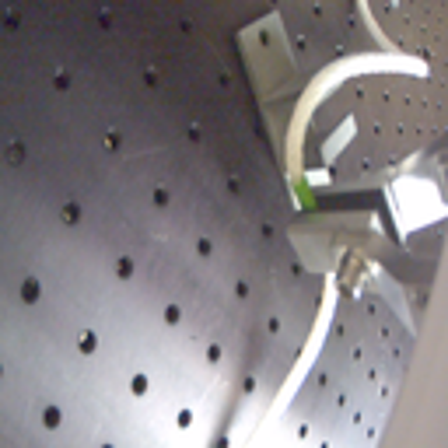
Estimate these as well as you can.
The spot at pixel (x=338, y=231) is 0.055 m above the table.
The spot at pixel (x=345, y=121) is 0.028 m above the table.
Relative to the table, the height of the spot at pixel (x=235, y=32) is 0.000 m.
